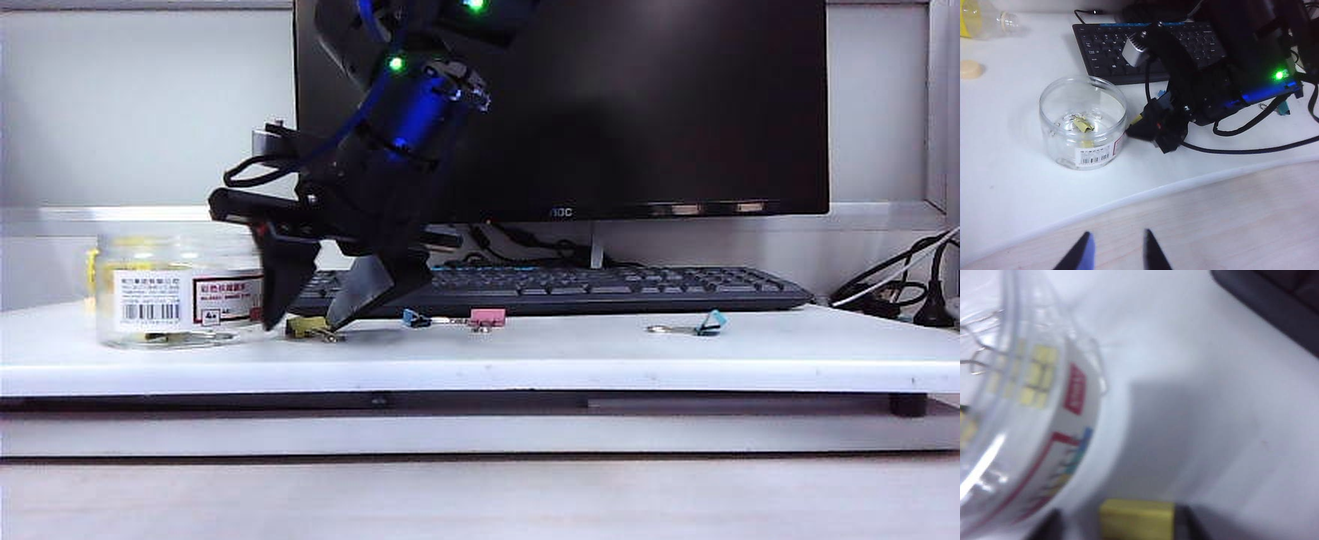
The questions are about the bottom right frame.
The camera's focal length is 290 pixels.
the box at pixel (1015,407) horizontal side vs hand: left
